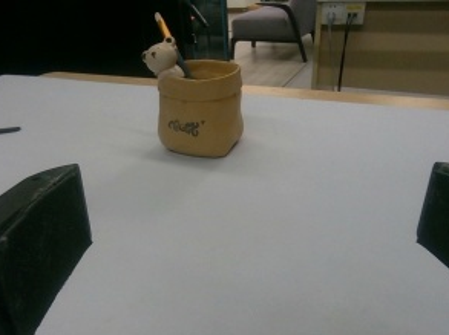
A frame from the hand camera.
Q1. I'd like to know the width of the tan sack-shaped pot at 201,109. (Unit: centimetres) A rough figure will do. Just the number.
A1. 7

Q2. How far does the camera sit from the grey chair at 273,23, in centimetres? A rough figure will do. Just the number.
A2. 319

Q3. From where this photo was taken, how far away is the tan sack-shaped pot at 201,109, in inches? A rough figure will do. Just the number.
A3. 12

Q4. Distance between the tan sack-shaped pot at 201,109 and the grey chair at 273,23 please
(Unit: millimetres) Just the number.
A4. 3282

